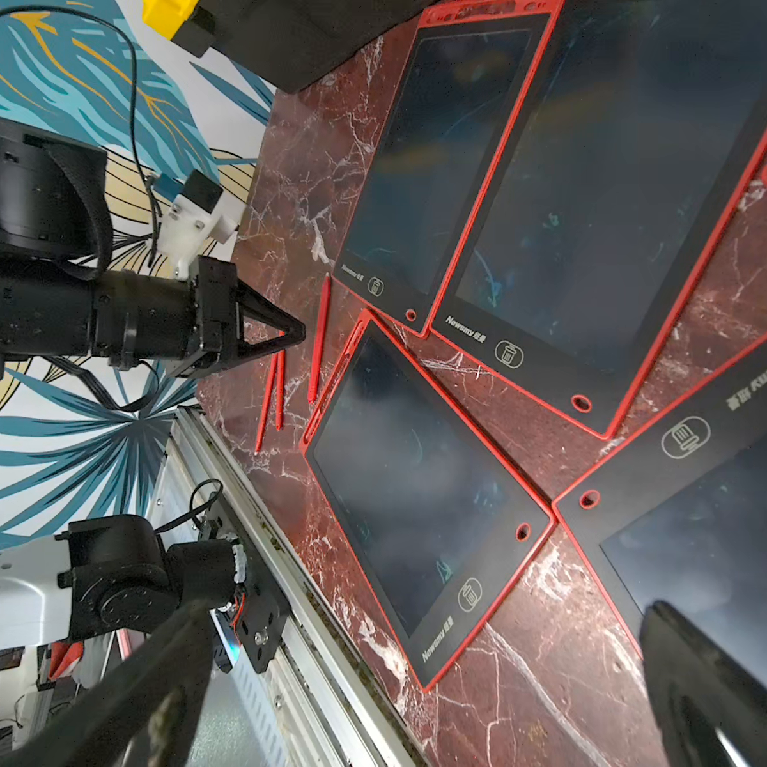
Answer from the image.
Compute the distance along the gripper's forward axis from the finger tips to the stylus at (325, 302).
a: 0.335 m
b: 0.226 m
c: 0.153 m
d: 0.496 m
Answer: a
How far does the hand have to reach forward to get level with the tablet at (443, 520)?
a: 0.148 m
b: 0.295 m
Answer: a
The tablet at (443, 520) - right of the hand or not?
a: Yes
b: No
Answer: a
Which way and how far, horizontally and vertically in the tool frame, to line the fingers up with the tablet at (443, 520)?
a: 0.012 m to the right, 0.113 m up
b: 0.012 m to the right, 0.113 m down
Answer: b
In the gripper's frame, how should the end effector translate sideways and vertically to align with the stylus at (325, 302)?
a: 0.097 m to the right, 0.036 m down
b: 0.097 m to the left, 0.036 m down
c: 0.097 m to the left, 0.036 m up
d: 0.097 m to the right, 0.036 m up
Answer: b
